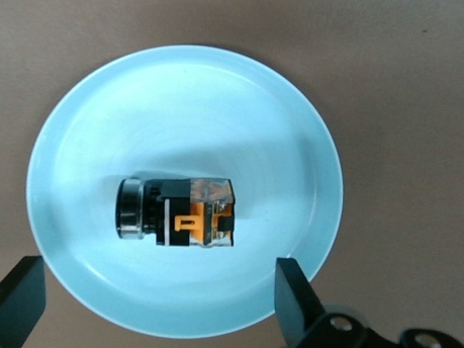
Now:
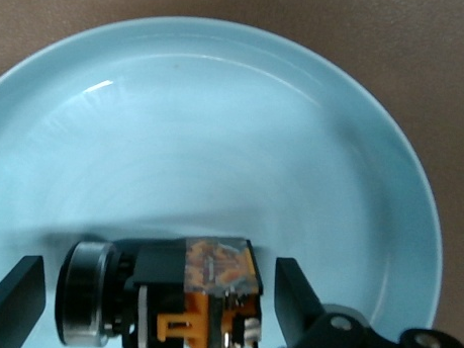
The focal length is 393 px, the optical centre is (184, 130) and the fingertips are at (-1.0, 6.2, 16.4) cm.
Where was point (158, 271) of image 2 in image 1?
[175, 191]
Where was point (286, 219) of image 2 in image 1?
[253, 166]
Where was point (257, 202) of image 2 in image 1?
[235, 156]
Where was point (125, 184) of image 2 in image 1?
[153, 144]
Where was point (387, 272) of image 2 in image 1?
[315, 200]
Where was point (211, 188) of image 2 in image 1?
[207, 147]
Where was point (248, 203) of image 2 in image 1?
[229, 156]
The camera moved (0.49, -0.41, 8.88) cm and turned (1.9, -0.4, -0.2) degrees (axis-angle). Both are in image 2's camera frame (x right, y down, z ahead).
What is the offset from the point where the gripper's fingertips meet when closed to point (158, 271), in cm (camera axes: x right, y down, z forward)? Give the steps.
Match in image 1: (175, 191)
Lens distortion: small
Without the rotation = (175, 191) rotated by (-1.9, 0.4, 0.2) degrees = (177, 204)
Parallax in y = 204 - 271 = -67 px
Pixels from centre = 204 - 130 = 74 px
Depth = (focal length * move down - pixels from centre * move ahead) / parallax = (393 * (-0.41) - 74 * 8.88) / (-67) = (-161.13 - 657.12) / (-67) = -818.25 / (-67) = 12.2 cm
Right of the camera = (x - centre x) * depth / focal length = (158 - 184) * 12.2 / 393 = -0.8 cm
Down from the camera = (y - centre y) * depth / focal length = (271 - 130) * 12.2 / 393 = 4.4 cm
From the fingertips = (right, down, depth) - fingertips = (-0.8, 4.4, 12.2) - (-1.0, 6.2, 16.4) = (0.2, -1.8, -4.2) cm
Between the fingers? no
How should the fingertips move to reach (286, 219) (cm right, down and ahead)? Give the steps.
Match in image 1: (253, 166)
Lens distortion: small
Without the rotation = (253, 166) rotated by (-1.9, 0.4, 0.2) degrees = (256, 179)
Parallax in y = 179 - 219 = -40 px
Pixels from centre = 179 - 130 = 49 px
Depth = (focal length * move down - pixels from centre * move ahead) / parallax = (393 * (-0.41) - 49 * 8.88) / (-40) = (-161.13 - 435.12) / (-40) = -596.25 / (-40) = 14.9 cm
Right of the camera = (x - centre x) * depth / focal length = (286 - 184) * 14.9 / 393 = 3.9 cm
Down from the camera = (y - centre y) * depth / focal length = (219 - 130) * 14.9 / 393 = 3.4 cm
From the fingertips = (right, down, depth) - fingertips = (3.9, 3.4, 14.9) - (-1.0, 6.2, 16.4) = (4.9, -2.8, -1.5) cm
Between the fingers? no
